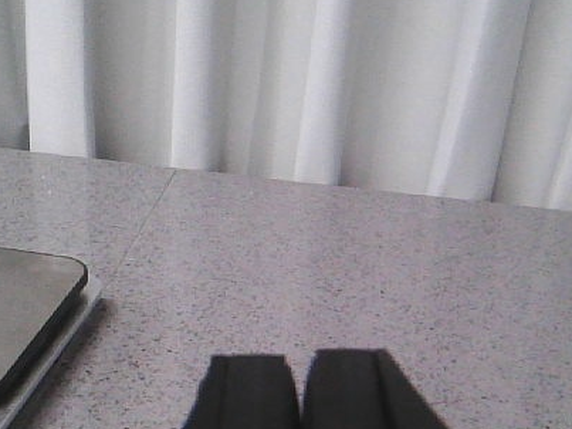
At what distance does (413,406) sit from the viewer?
91 millimetres

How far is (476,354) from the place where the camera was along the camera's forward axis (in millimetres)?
464

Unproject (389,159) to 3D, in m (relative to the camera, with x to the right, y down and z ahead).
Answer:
(0.108, -0.057, 0.730)

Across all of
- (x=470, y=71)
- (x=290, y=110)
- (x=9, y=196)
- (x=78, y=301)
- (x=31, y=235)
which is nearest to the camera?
(x=78, y=301)

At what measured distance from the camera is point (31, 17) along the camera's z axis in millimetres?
682

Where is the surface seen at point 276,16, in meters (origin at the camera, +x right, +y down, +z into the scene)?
(-0.010, -0.192, 0.680)

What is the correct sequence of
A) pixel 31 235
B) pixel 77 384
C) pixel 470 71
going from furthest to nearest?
pixel 470 71 > pixel 31 235 > pixel 77 384

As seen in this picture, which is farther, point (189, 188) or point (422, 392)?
point (189, 188)

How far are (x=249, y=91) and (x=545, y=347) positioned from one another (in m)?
0.383

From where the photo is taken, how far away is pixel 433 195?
0.724 m

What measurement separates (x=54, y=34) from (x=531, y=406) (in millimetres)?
537

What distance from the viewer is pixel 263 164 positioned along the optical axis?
2.423ft

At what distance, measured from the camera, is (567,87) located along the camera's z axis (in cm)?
68.4

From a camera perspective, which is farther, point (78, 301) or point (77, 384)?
point (78, 301)

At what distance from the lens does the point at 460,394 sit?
425mm

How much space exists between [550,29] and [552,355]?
341 millimetres

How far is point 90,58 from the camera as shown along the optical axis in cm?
68.8

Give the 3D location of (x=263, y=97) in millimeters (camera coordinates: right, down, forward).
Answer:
(-23, -120, 716)

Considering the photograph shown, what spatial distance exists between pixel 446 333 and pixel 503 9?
32.4 cm

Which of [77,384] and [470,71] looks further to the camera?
[470,71]

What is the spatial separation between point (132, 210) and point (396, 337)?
26.8cm

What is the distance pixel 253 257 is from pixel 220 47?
0.785 feet

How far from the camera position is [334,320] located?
0.486 m
